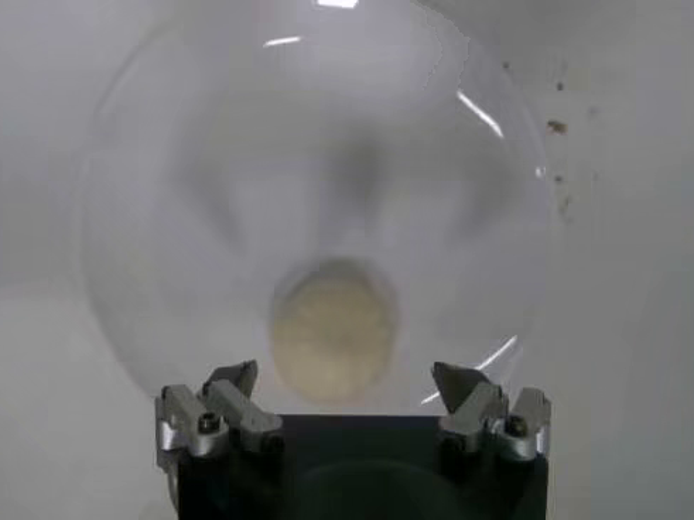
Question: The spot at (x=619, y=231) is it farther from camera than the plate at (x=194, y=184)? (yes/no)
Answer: Yes

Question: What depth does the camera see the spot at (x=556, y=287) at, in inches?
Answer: 13.7 in

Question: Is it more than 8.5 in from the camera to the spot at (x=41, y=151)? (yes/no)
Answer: Yes

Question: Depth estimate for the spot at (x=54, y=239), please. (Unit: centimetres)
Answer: 29.6 cm

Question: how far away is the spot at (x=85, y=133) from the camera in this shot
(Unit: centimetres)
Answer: 29.9 cm

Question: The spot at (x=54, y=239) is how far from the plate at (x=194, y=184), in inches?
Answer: 3.9 in

